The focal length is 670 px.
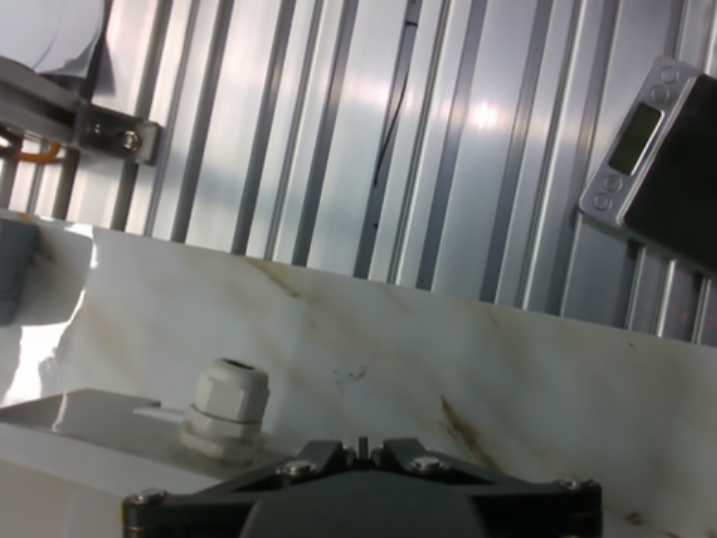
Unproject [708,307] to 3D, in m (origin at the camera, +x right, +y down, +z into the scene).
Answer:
(0.210, 0.023, 0.401)

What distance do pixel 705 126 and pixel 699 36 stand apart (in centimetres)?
6.1

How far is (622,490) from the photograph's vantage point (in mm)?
400

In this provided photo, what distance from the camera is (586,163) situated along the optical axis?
414 millimetres

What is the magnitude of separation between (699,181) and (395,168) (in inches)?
7.07

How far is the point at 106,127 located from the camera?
424 millimetres

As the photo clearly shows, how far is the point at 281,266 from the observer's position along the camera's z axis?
42.8 centimetres

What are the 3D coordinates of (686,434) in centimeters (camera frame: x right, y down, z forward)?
(19.4, 9.8, 39.7)

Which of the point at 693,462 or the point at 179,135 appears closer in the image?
the point at 693,462

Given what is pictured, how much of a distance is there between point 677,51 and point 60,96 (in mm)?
367

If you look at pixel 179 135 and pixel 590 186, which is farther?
pixel 179 135

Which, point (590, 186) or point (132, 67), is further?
point (132, 67)

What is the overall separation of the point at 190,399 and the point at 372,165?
18.8 centimetres

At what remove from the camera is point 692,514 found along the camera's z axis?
39.5 cm

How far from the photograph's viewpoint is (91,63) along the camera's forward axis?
0.447 metres

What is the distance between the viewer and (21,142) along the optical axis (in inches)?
17.59

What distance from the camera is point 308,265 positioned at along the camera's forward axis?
42.9 cm

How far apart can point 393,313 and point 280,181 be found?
0.111 m

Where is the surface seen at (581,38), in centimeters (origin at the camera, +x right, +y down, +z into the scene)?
(13.8, -14.3, 41.5)

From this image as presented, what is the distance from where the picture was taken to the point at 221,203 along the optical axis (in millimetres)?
436

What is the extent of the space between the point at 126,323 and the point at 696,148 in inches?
14.37
